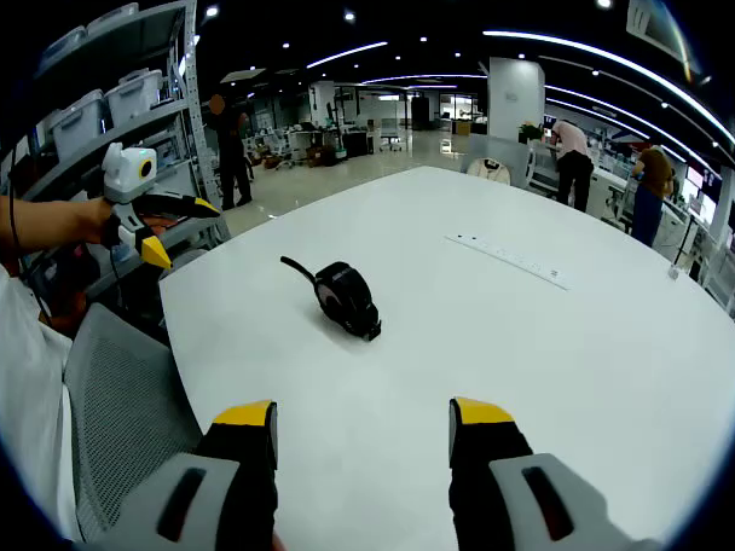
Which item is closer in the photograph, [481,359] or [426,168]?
[481,359]

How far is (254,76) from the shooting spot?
4.240 meters

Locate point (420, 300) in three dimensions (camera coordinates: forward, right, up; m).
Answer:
(0.397, 0.083, -0.039)

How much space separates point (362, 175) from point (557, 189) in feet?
8.842

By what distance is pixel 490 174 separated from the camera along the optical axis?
1.384 metres

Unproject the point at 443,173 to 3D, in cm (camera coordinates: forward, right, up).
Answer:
(102.6, 33.1, 45.0)

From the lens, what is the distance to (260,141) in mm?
4826

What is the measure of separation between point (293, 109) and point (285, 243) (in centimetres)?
632.9

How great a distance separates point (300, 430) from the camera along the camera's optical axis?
0.237 metres

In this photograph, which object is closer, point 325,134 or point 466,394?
point 466,394

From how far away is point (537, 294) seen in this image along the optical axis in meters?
0.384

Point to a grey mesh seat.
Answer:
[126,394]

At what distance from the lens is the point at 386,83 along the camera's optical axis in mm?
5096

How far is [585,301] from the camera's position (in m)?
0.354

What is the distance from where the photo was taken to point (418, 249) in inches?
20.40

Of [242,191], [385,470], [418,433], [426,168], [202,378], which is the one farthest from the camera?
[242,191]

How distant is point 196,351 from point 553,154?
3.302m

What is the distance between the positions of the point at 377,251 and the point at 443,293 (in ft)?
0.567
